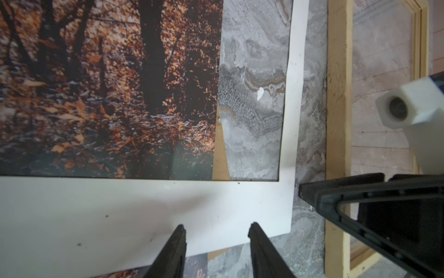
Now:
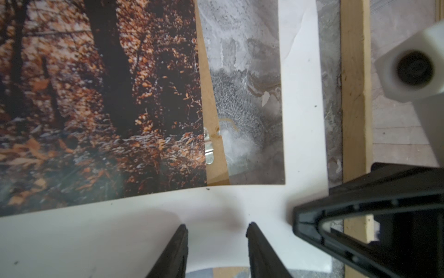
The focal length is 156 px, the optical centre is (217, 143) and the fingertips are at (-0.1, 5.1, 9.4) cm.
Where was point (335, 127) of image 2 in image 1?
[320, 124]
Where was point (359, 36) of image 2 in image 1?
[343, 44]
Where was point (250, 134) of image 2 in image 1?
[246, 124]
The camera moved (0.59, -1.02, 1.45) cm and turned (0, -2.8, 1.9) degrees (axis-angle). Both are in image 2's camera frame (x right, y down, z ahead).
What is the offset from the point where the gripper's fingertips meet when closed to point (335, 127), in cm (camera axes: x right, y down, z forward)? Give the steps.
In image 1: (320, 124)
Lens distortion: small
Corrected for the turn = (320, 124) rotated by (0, 2.8, -1.9) degrees = (331, 120)
Shift in y = 120 − 127 = -7 px, too small to triangulate
Estimated depth ≈ 16.7 cm
Right of the camera ≈ 12.8 cm
Down from the camera ≈ -1.6 cm
From the fingertips = (right, down, depth) − fingertips = (12.8, -1.6, 16.7) − (-0.1, 5.1, 9.4) = (12.9, -6.7, 7.3) cm
If I closed now, would that point be between the fingertips? no
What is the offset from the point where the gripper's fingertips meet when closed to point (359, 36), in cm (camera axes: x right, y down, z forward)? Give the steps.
In image 1: (343, 44)
Lens distortion: small
Corrected for the turn = (343, 44) rotated by (0, 2.8, -1.9) degrees = (353, 35)
Shift in x = 353 − 359 = -6 px, too small to triangulate
Estimated depth ≈ 15.7 cm
Right of the camera ≈ 14.4 cm
Down from the camera ≈ -10.1 cm
From the fingertips = (right, down, depth) − fingertips = (14.4, -10.1, 15.7) − (-0.1, 5.1, 9.4) = (14.5, -15.2, 6.3) cm
If I closed now, would that point be between the fingertips? no
